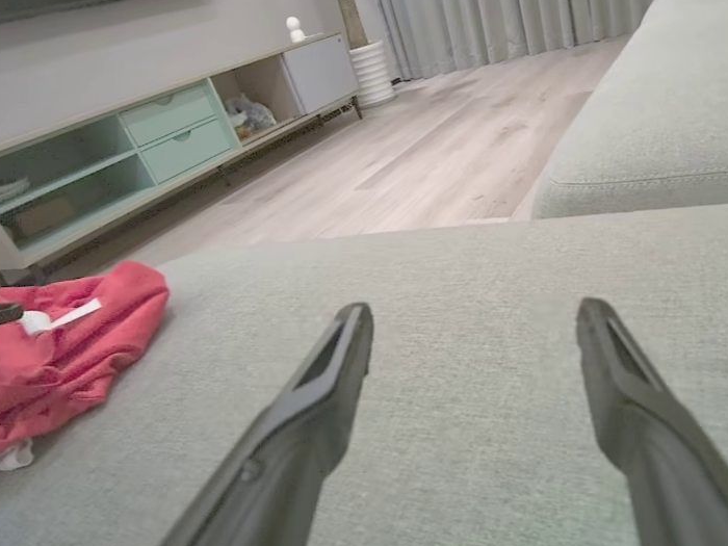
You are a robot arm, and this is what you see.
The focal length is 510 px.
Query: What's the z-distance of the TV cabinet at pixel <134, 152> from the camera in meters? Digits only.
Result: 2.11
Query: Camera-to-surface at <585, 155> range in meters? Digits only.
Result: 0.54
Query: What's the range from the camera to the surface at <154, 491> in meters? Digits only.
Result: 0.25
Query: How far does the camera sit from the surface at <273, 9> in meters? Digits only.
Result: 3.04
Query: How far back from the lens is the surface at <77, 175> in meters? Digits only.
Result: 2.01
